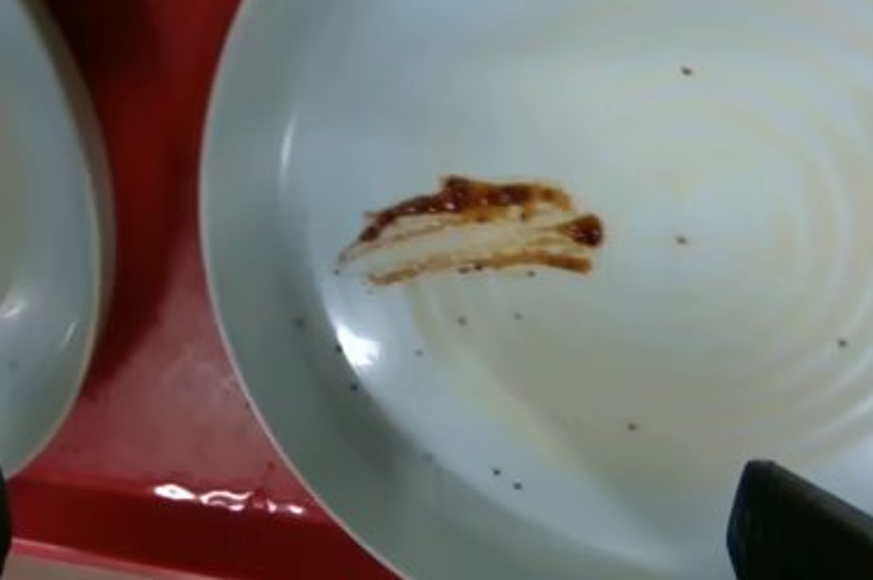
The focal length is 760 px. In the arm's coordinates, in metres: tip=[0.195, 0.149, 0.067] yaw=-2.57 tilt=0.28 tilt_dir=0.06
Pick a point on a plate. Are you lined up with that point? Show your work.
Plate: at (725, 22)
Where the gripper would land: (456, 278)
Gap right in the image ≈ 0.049 m
Gap up in the image ≈ 0.055 m
Image right, in the arm's axes = (cos(yaw), sin(yaw)) = (cos(-2.57), sin(-2.57)) = (-0.841, -0.541)
Image up, in the arm's axes = (-sin(yaw), cos(yaw)) = (0.541, -0.841)
Move = gap right × image right + gap up × image up = 0.049 × (-0.841, -0.541) + 0.055 × (0.541, -0.841) = (-0.011, -0.073) m
New position = tip + move = (0.195, 0.149) + (-0.011, -0.073) = (0.184, 0.076) m
Distance to move = √((-0.011)² + (-0.073)²) = 0.074 m
Lined up (within 0.02 m)? 0.074 ≥ 0.02, so no
